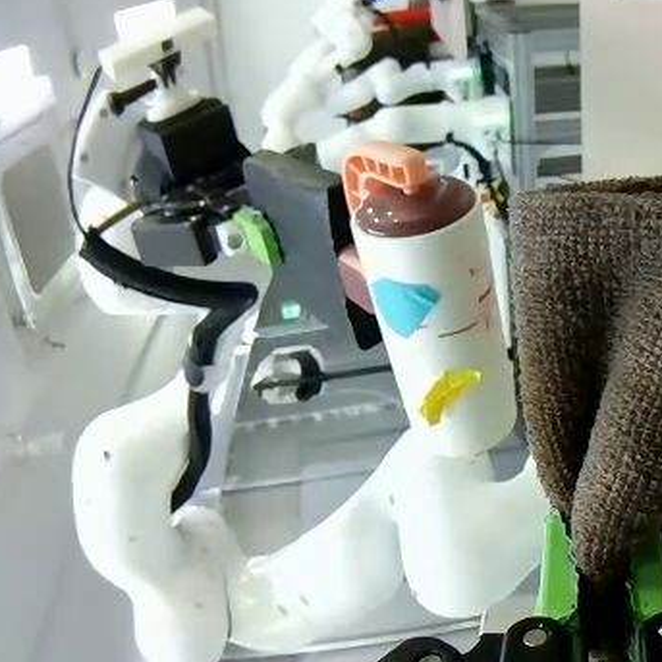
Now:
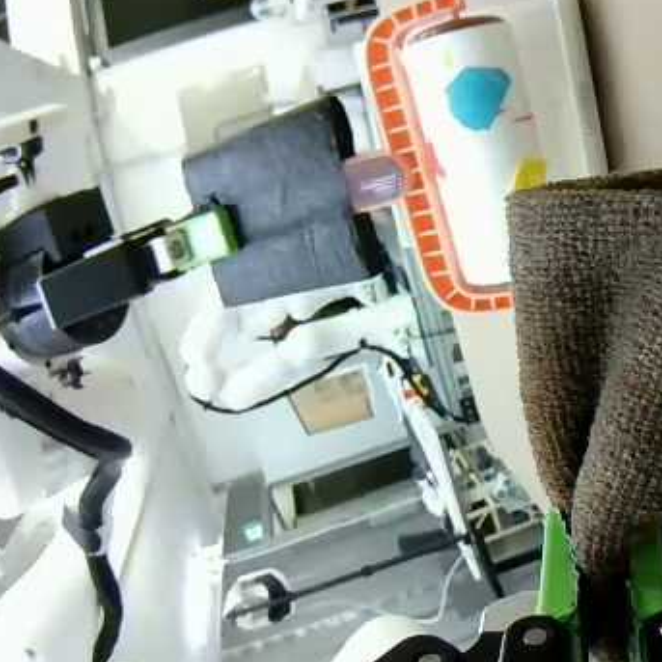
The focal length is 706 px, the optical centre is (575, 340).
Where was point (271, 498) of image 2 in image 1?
hidden
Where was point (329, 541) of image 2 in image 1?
hidden
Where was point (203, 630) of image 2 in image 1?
[223, 399]
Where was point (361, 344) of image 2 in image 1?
[447, 138]
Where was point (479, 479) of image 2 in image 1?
hidden
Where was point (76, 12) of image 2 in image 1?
out of view
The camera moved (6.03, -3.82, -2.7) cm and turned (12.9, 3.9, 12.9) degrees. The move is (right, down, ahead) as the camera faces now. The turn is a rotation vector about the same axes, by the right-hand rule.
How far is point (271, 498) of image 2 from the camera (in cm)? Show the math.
Match in image 1: hidden, so can't triangulate
Depth: about 527.5 cm
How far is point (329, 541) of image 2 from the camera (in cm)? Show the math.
Match in image 1: hidden, so can't triangulate
Depth: about 495.2 cm
